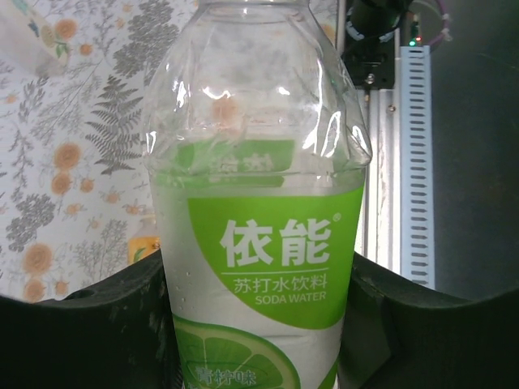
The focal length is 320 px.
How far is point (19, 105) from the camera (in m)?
0.478
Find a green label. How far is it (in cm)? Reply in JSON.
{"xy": [280, 251], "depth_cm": 7.4}
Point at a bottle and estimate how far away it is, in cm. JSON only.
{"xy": [258, 150], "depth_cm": 7.0}
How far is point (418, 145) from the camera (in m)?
0.419
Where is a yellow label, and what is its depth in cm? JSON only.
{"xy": [141, 246], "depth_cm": 35.5}
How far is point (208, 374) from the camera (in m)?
0.088
